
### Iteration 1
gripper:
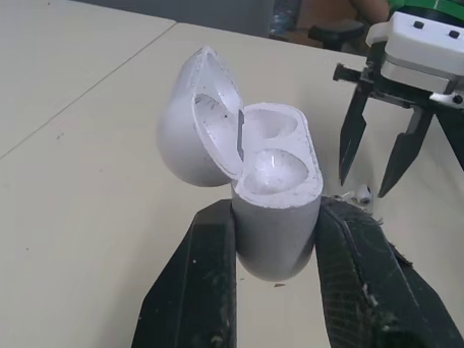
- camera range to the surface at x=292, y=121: 106 mm
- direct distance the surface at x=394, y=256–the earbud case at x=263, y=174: 34 mm
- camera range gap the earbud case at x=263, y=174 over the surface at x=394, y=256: 22 mm

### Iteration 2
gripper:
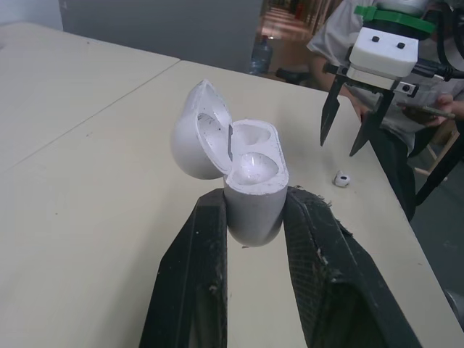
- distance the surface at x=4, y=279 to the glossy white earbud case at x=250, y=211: 205 mm

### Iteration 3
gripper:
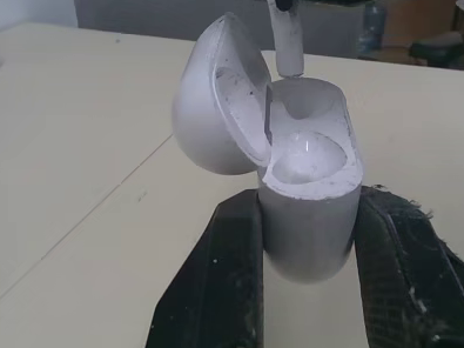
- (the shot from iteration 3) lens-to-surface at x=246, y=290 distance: 66 mm
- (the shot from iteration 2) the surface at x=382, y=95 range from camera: 273 mm
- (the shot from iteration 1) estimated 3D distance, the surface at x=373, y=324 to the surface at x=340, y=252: 16 mm
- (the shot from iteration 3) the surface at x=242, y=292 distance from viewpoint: 65 mm
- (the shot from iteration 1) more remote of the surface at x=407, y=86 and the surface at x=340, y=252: the surface at x=407, y=86
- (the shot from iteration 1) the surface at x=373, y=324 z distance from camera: 59 mm
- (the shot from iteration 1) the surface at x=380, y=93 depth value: 273 mm
